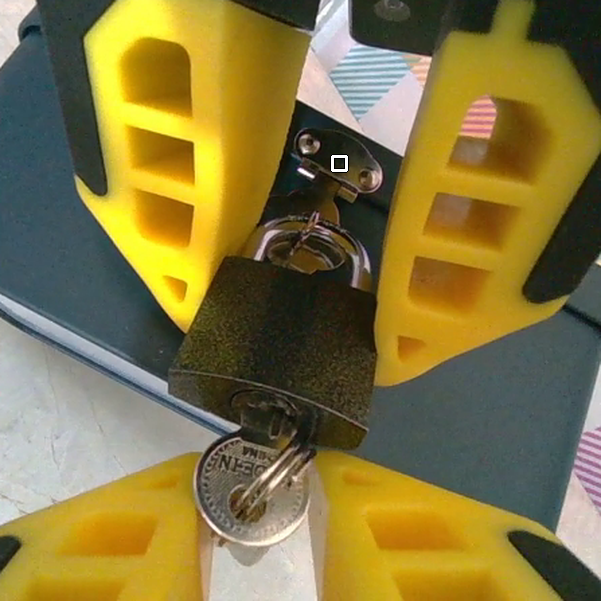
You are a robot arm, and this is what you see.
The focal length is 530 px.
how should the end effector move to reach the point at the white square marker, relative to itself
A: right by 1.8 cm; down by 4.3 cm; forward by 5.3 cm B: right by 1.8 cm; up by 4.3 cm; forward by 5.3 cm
B
